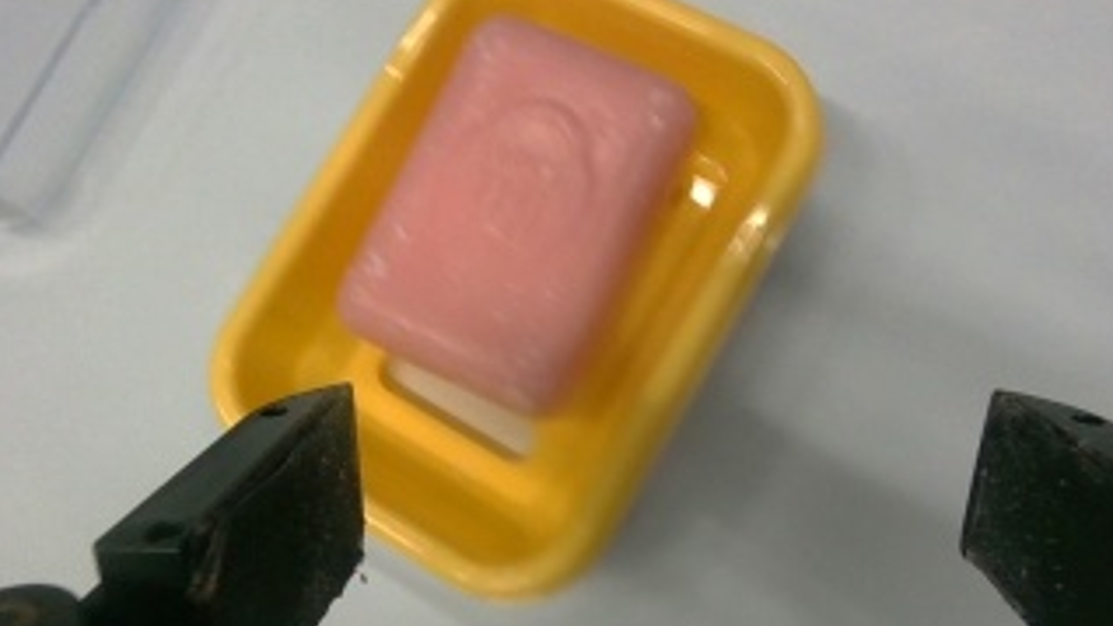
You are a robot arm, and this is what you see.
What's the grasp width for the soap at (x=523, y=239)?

Somewhere near 2.1 in.

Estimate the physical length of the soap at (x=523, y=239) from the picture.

Around 3.5 in long.

